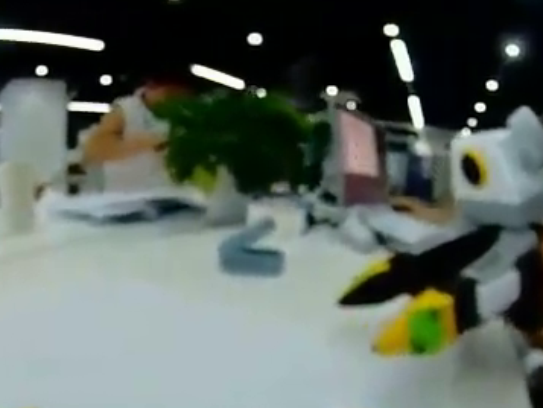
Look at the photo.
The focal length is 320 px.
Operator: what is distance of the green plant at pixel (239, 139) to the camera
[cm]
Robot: Around 54 cm
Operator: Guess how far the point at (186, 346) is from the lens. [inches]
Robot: Around 7 in
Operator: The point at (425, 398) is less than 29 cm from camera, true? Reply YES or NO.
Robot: YES
